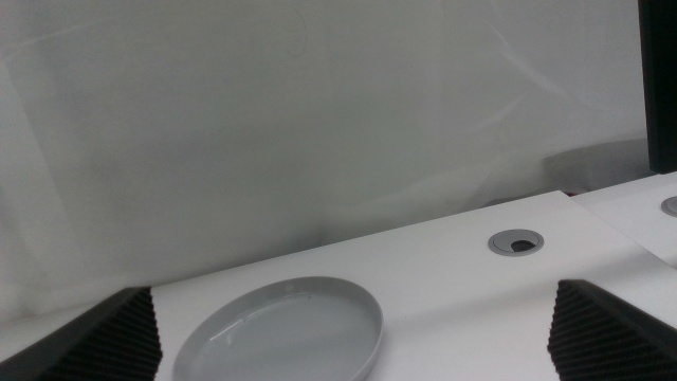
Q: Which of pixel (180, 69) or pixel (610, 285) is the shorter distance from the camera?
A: pixel (610, 285)
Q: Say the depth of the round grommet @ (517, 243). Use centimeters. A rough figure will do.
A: about 53 centimetres
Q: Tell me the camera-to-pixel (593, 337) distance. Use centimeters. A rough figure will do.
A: about 10 centimetres
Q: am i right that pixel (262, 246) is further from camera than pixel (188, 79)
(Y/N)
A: Y
